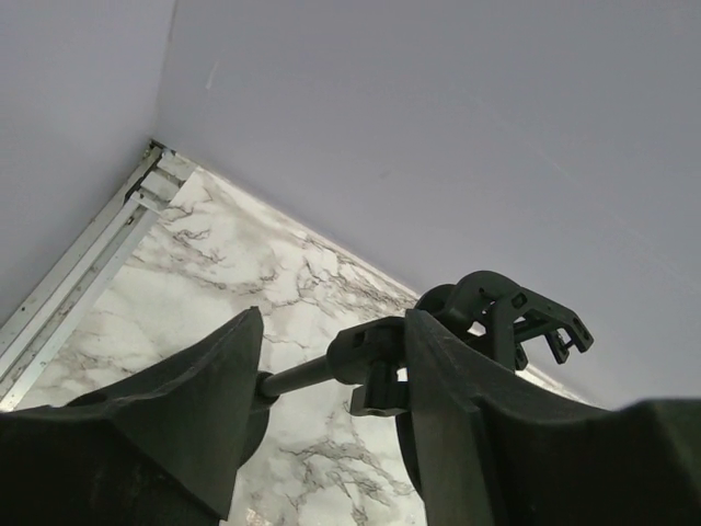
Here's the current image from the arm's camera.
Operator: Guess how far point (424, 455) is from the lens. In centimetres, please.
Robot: Point (424, 455) lies at roughly 11.3 centimetres from the camera.
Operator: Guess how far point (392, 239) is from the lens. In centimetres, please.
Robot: Point (392, 239) lies at roughly 47.6 centimetres from the camera.
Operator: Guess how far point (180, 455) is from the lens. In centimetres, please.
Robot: Point (180, 455) lies at roughly 7.8 centimetres from the camera.
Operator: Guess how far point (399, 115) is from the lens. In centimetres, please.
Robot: Point (399, 115) lies at roughly 34.8 centimetres from the camera.
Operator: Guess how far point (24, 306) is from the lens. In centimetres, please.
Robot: Point (24, 306) lies at roughly 35.6 centimetres from the camera.
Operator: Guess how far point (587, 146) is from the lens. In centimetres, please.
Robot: Point (587, 146) lies at roughly 31.8 centimetres from the camera.
